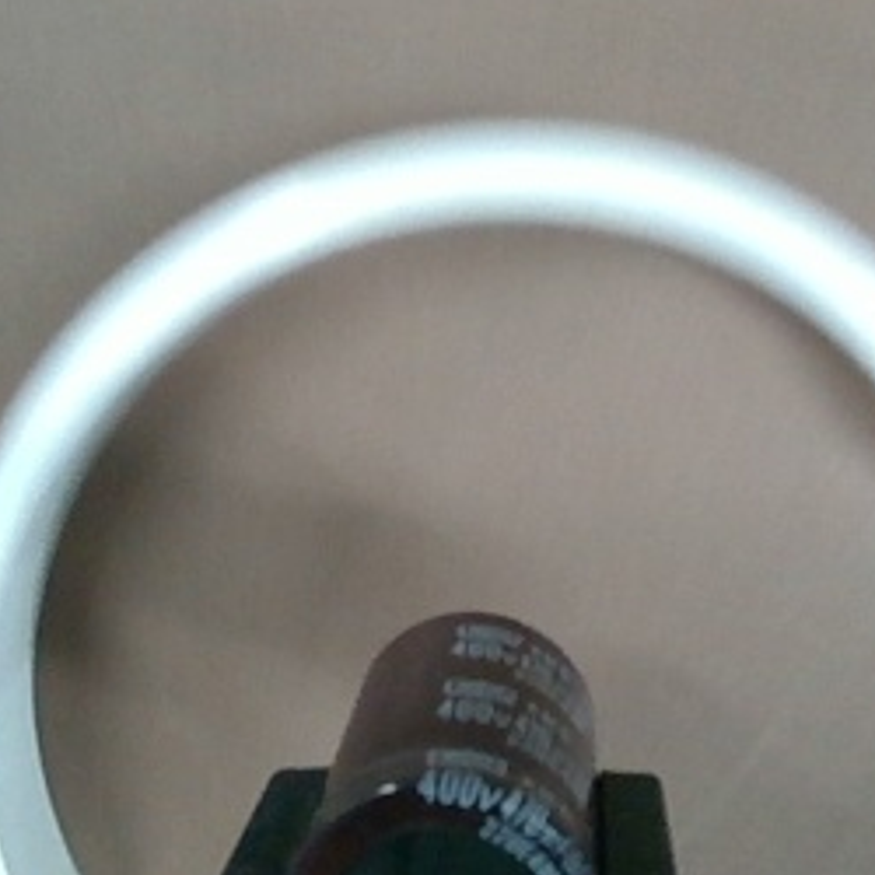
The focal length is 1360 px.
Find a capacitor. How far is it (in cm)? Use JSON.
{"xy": [446, 866], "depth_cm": 11.8}
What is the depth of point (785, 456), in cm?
20.6
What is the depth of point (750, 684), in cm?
21.0
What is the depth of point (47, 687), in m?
0.203
